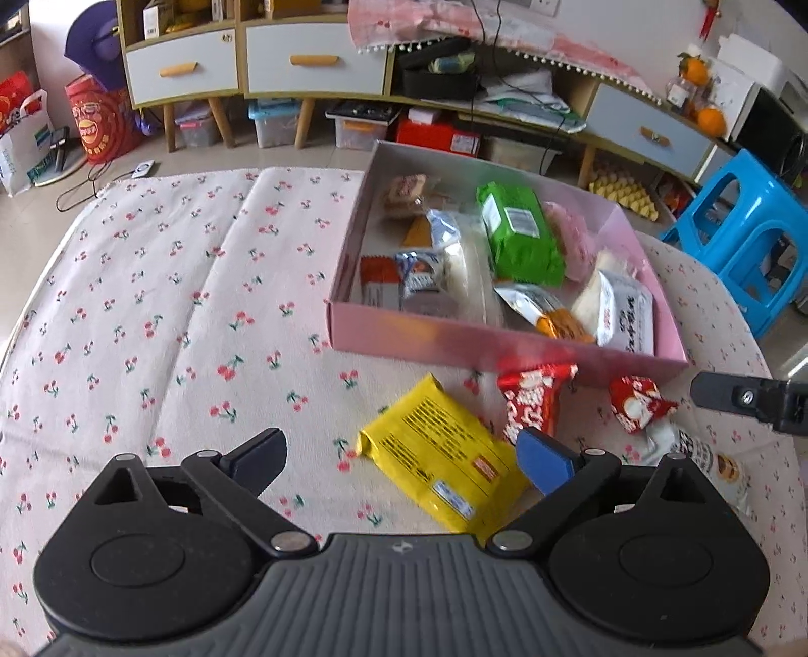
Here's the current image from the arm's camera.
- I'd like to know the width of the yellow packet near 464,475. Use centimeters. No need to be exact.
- 5 centimeters
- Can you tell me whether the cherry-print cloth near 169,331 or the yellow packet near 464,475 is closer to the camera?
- the yellow packet
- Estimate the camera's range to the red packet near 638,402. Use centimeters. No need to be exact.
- 20 centimeters
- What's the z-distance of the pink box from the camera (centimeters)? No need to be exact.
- 21 centimeters
